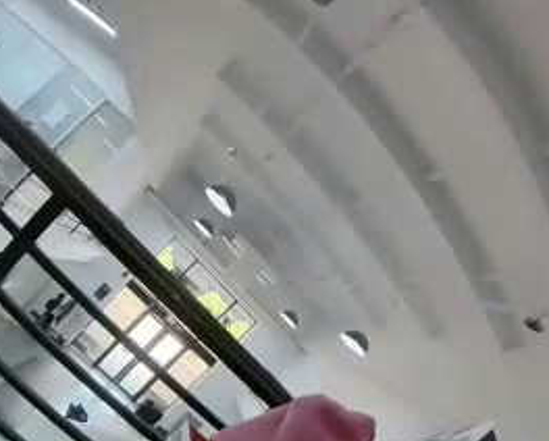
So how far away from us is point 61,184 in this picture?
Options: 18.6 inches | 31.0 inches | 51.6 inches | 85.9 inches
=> 31.0 inches
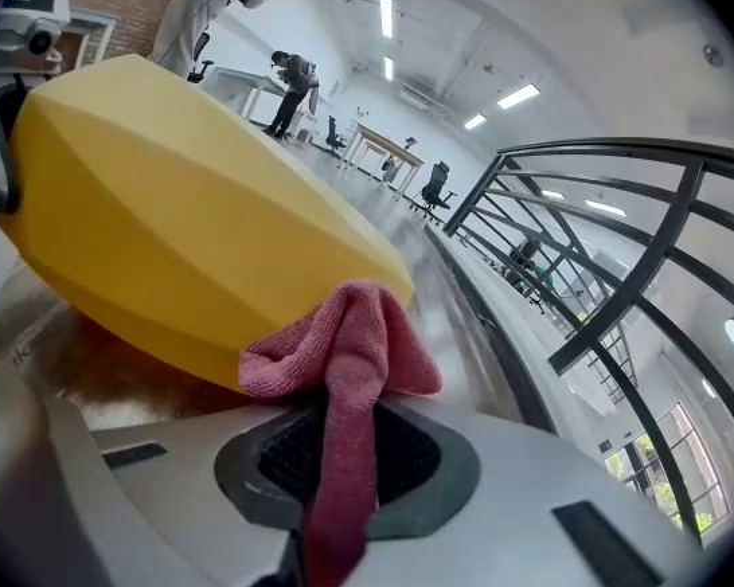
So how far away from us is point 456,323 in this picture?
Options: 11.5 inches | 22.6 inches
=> 22.6 inches
